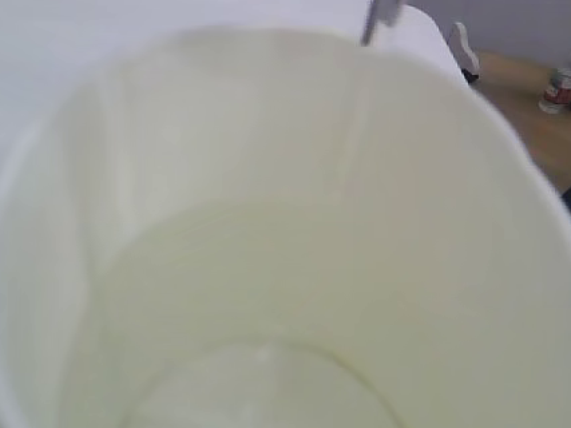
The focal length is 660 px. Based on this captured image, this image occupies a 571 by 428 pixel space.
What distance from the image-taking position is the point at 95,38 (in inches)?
14.34

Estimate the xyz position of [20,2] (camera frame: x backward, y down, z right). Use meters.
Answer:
(-0.377, -0.126, -0.158)

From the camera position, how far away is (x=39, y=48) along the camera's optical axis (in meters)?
0.34

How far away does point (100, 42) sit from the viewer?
362mm

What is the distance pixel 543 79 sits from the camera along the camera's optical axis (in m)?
2.10

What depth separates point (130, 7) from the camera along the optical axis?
40.2 centimetres

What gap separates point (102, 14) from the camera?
15.23 inches

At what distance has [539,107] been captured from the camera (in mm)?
1967

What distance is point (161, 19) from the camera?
0.40 meters

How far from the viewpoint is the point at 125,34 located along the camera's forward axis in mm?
374
